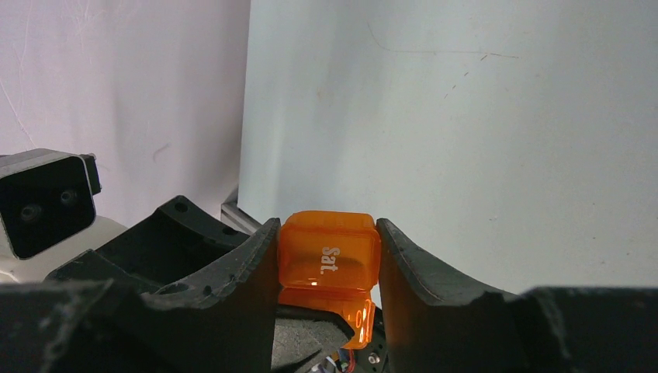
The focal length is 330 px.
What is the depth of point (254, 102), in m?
0.530
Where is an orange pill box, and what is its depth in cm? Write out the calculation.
Position in the image: (330, 244)
Endpoints: (328, 289), (331, 212)
Apparent size = √((331 - 328)² + (289 - 212)²) = 77 px
True size ≈ 3.1 cm
Distance = focal length × true size / apparent size = 330 × 3.1 / 77 = 13.3 cm
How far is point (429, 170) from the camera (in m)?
0.346
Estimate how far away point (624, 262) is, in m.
0.249
